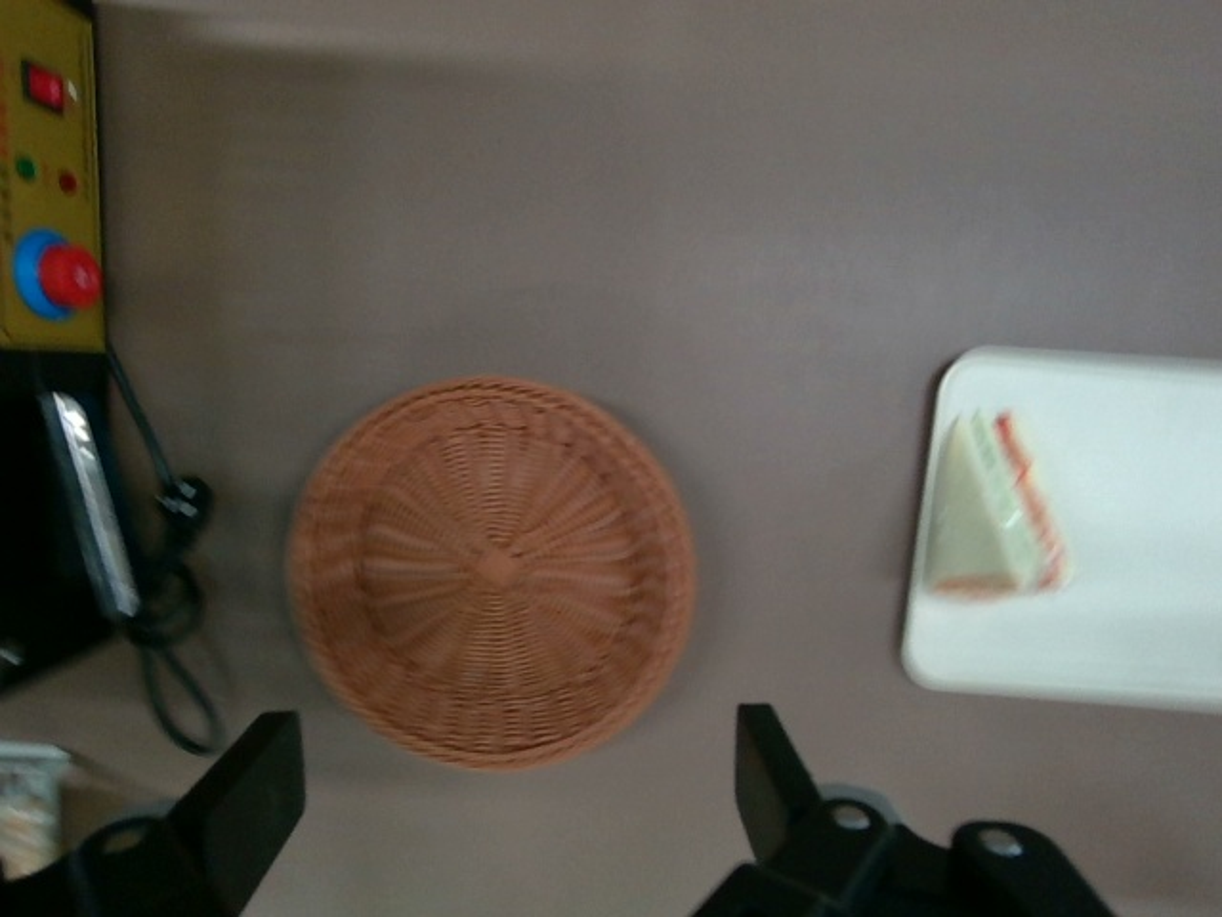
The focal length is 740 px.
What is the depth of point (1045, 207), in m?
0.553
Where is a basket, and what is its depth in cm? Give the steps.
Location: (493, 562)
Edges: (289, 574), (694, 574)
Size in the image = 694 - 289 = 405 px
Actual size: about 29.3 cm
Depth = focal length * actual size / size in the image = 740 * 29.3 / 405 = 53.5 cm
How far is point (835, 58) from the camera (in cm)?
54.2
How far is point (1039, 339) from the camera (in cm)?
56.5
